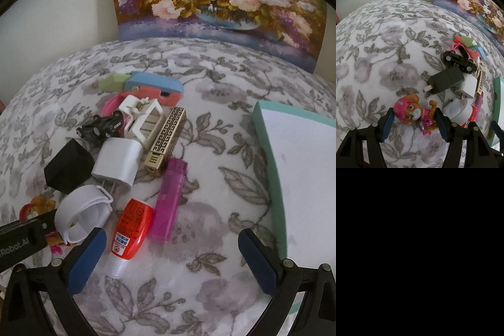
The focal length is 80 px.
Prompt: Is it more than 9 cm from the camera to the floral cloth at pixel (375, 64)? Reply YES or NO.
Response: YES.

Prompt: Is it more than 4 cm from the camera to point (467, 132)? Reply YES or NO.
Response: YES.

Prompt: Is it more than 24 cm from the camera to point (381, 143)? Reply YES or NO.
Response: NO.

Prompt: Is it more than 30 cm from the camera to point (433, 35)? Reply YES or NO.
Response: NO.

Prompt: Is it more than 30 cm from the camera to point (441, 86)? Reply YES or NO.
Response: NO.

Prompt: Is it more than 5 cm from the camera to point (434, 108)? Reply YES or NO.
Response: YES.

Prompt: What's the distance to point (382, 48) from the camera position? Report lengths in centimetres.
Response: I'd say 14.8 cm.

